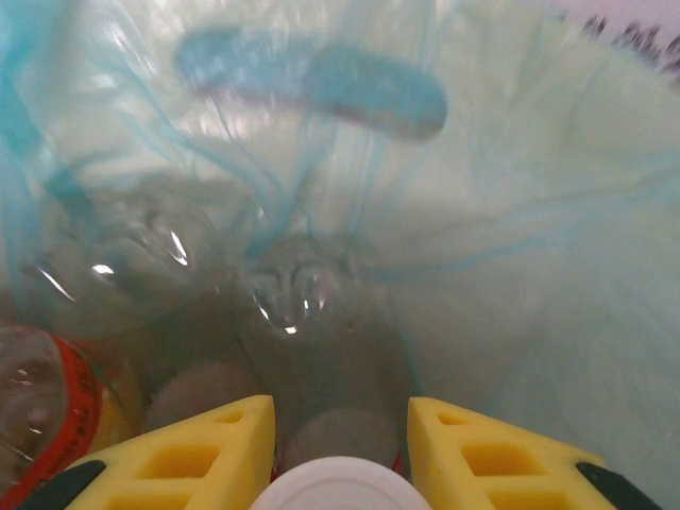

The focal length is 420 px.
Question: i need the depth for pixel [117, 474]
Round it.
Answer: approximately 6 cm

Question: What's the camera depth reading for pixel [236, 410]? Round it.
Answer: approximately 8 cm

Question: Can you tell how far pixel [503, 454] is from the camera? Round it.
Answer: approximately 7 cm

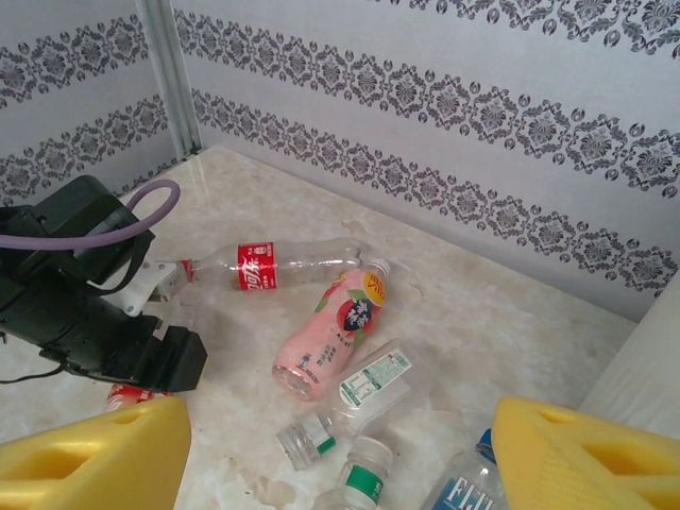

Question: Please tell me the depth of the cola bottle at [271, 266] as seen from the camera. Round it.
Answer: approximately 53 cm

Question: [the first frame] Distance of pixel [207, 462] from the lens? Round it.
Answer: approximately 7 cm

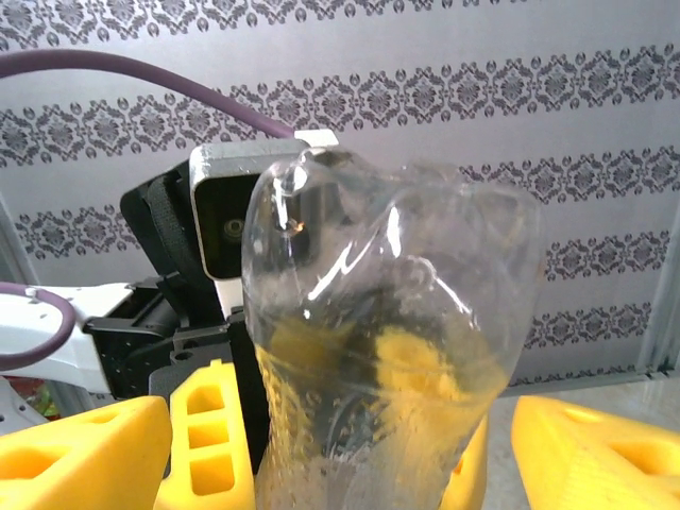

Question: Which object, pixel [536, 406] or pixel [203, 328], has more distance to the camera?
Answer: pixel [203, 328]

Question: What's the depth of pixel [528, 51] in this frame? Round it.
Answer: approximately 53 cm

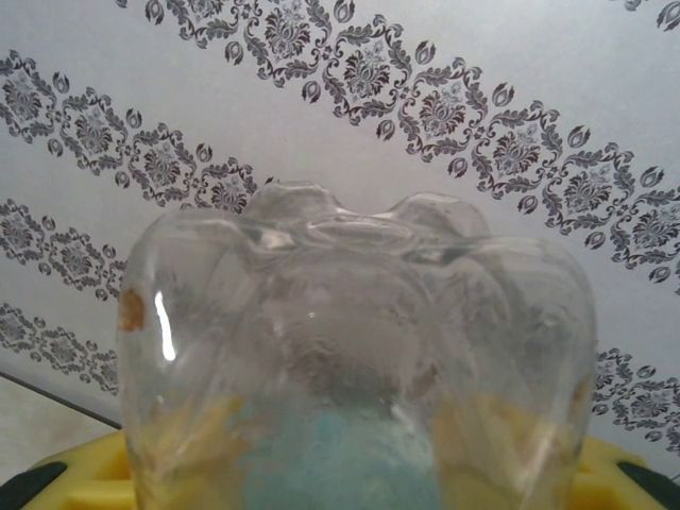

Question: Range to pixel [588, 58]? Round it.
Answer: approximately 26 cm

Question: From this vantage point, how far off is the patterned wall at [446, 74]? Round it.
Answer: approximately 28 cm

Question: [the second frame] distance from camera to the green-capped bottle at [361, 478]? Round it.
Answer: approximately 36 cm

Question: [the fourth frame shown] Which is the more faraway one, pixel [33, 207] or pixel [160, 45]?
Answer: pixel [33, 207]

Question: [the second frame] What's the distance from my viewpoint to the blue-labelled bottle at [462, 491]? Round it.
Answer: approximately 35 cm

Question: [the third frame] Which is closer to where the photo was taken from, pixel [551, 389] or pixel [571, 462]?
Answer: pixel [571, 462]

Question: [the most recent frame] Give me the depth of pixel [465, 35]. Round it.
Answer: approximately 26 cm

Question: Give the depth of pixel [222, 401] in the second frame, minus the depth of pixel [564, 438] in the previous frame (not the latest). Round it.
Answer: 38 cm

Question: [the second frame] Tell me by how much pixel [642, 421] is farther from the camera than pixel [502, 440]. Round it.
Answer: approximately 19 cm

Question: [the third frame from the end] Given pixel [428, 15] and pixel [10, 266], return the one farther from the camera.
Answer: pixel [428, 15]

